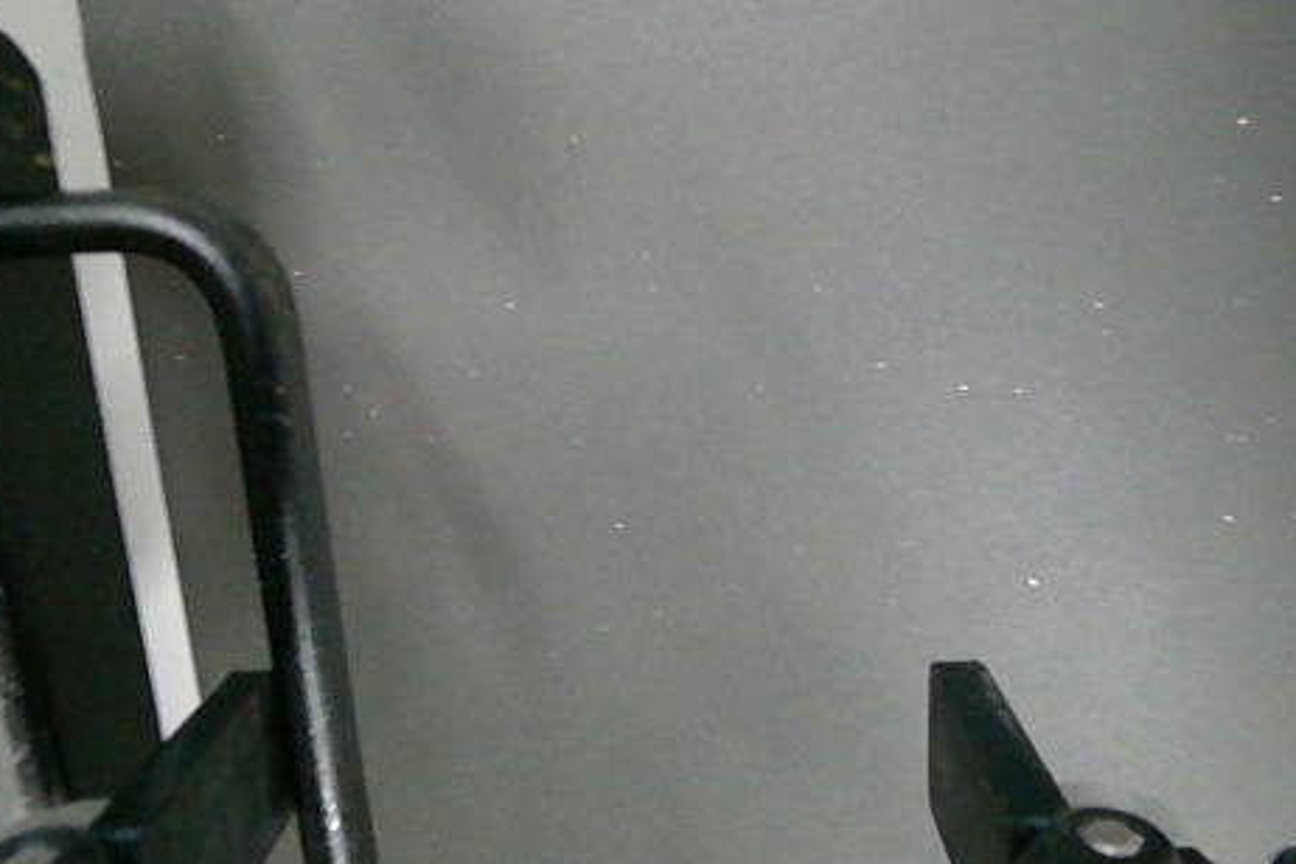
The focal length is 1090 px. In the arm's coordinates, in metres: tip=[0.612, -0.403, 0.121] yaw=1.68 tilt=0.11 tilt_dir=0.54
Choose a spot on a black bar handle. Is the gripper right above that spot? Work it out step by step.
Black bar handle: pixel (287, 540)
Going straight down, the gripper lands at: (622, 466)
Error right in the image ≈ -0.040 m
Error up in the image ≈ 0.041 m (measured parallel to the ground, though from here the point appears below the landing spot)
Image right, in the arm's axes = (cos(yaw), sin(yaw)) = (cos(1.68), sin(1.68)) = (-0.109, 0.994)
Image up, in the arm's axes = (-sin(yaw), cos(yaw)) = (-0.994, -0.109)
Move = error right * image right + error up * image up = -0.040 * (-0.109, 0.994) + 0.041 * (-0.994, -0.109) = (-0.036, -0.044) m
Goal = tip + move = (0.612, -0.403) + (-0.036, -0.044) = (0.576, -0.447) m
Distance to move = sqrt((-0.036)^2 + (-0.044)^2) = 0.057 m
Lined up (within 0.02 m)? 0.057 >= 0.02, so no
